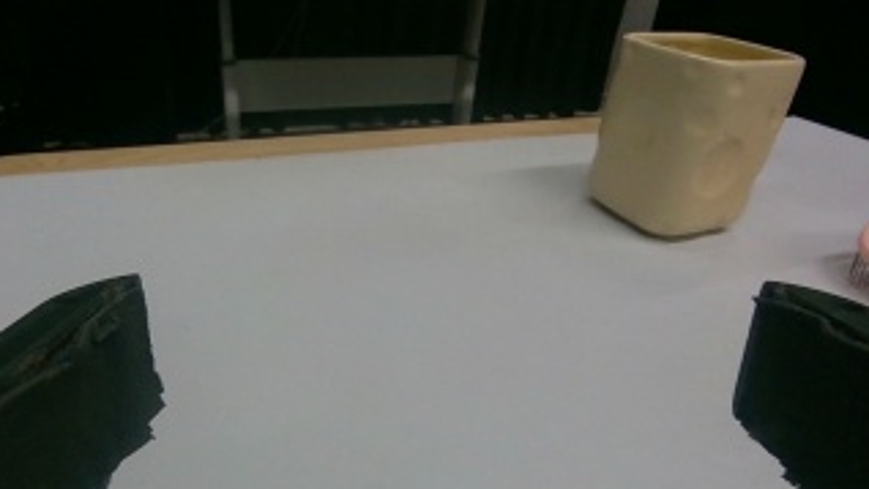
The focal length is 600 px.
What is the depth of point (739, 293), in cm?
33.0
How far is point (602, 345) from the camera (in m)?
0.281
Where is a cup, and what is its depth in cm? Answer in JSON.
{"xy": [692, 129], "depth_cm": 33.4}
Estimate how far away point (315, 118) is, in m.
1.837
